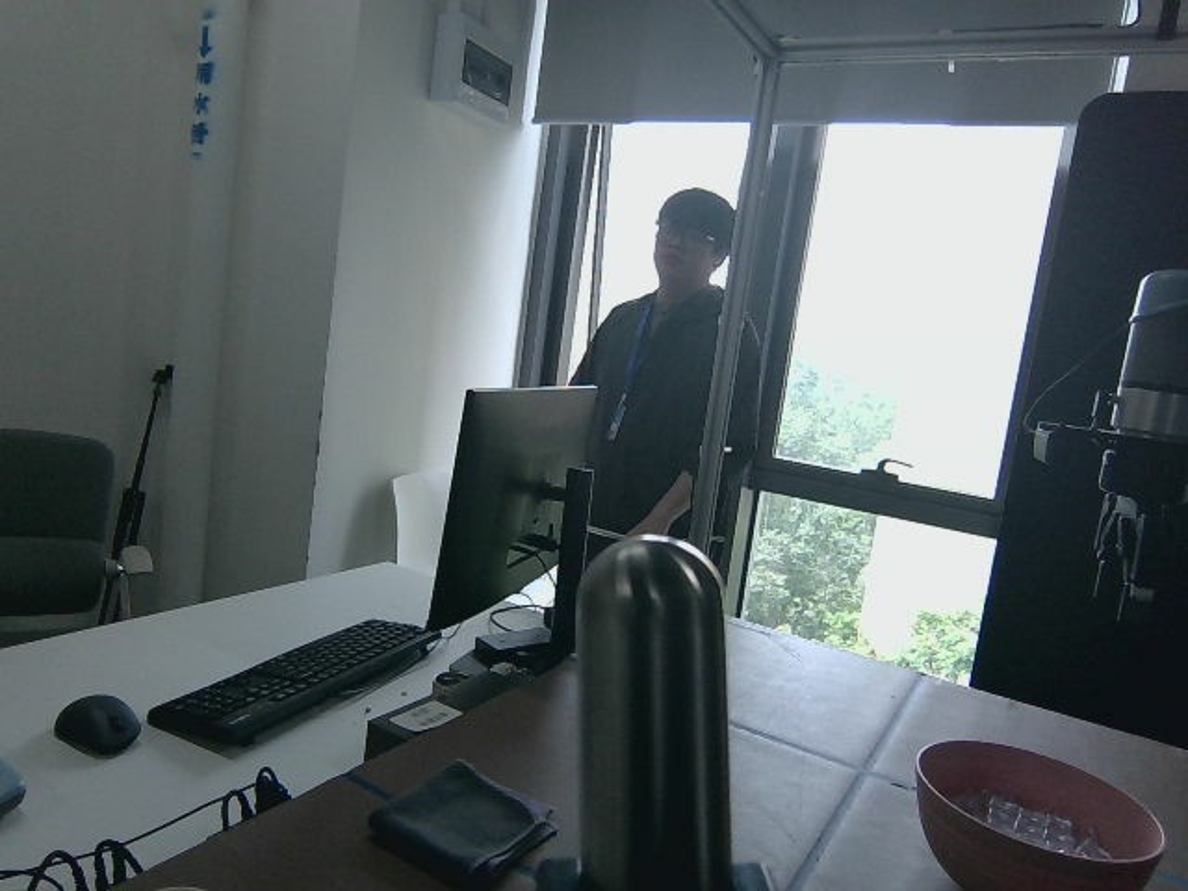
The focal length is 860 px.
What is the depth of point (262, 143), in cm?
231.6
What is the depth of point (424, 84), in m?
2.428
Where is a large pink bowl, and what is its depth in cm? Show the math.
Position in the image: (984, 858)
Edges: (919, 815), (1153, 815)
Size in the image = 1153 - 919 = 234 px
Physical size ≈ 20.3 cm
Distance from the camera = focal length × physical size / size in the image = 860 × 20.3 / 234 = 74.6 cm
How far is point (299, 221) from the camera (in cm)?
228.1
